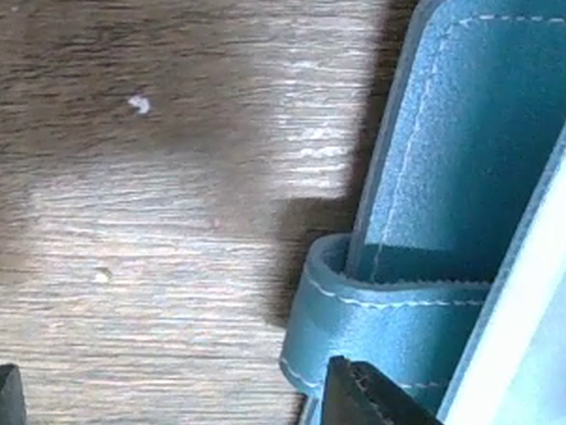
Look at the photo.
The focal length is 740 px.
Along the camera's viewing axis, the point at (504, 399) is 0.12 m out.
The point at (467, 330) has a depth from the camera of 0.12 m.
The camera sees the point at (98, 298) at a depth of 0.11 m.
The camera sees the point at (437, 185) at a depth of 0.11 m.
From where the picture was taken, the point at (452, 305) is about 0.12 m away.
